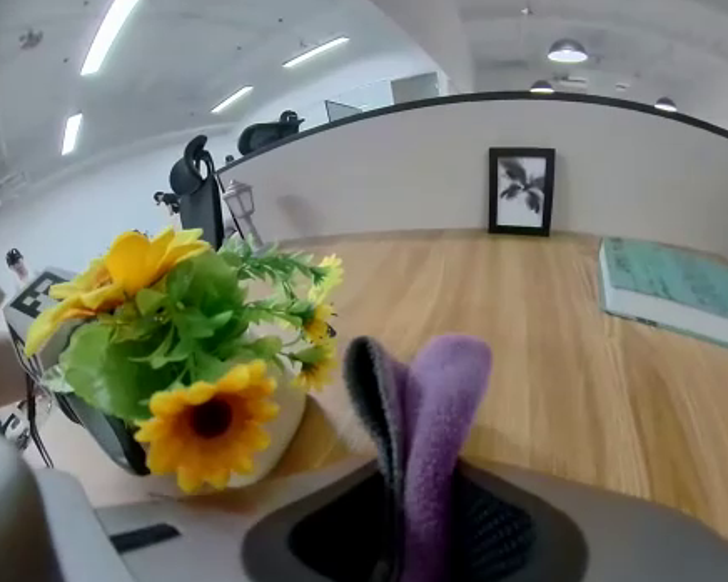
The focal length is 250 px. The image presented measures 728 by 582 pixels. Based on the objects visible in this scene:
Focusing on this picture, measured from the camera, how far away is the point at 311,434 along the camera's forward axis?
167mm

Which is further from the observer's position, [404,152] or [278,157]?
[278,157]

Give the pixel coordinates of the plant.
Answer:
(192, 367)

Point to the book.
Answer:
(693,297)

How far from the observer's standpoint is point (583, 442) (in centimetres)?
9.9

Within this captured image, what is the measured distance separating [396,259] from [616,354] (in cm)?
32.6

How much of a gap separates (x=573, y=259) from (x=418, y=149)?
337 mm

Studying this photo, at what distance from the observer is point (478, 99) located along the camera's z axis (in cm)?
35.5

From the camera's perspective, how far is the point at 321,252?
53.0 centimetres

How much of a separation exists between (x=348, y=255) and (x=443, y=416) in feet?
1.36

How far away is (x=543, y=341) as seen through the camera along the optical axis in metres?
0.18

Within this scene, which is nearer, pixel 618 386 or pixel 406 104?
pixel 618 386

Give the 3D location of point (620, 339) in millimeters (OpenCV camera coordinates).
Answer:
(230, 37, 152)

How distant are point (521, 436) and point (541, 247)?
336mm

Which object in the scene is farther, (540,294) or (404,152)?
(404,152)

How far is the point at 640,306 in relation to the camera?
0.15 meters

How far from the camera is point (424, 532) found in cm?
6.6

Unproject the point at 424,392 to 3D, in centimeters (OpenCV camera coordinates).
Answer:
(2.2, 3.8, 8.7)

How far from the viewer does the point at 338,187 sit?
0.56m
